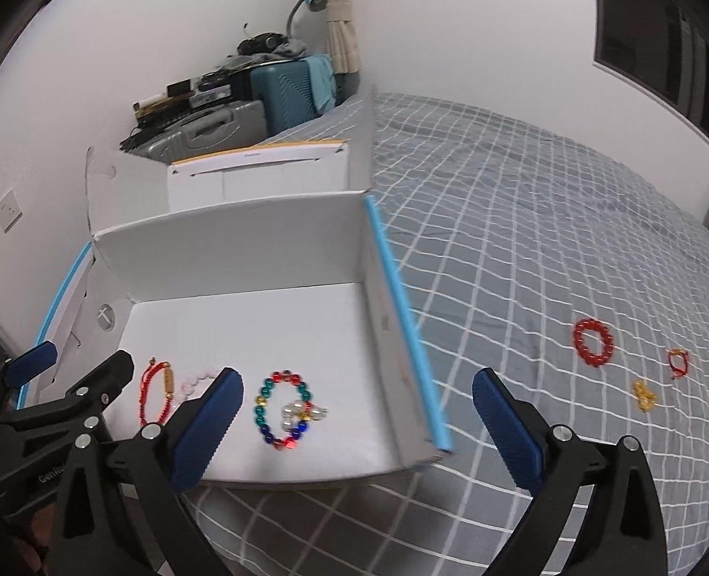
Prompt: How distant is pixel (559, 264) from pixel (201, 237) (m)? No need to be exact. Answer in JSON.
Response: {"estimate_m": 0.51}

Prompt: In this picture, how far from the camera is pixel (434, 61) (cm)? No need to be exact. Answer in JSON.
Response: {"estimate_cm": 83}

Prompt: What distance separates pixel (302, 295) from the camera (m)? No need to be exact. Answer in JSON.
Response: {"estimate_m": 0.33}

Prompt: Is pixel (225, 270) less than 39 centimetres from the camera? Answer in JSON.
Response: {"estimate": true}

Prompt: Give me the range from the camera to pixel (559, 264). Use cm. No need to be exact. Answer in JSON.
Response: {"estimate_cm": 38}

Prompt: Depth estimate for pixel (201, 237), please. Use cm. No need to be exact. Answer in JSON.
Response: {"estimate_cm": 27}

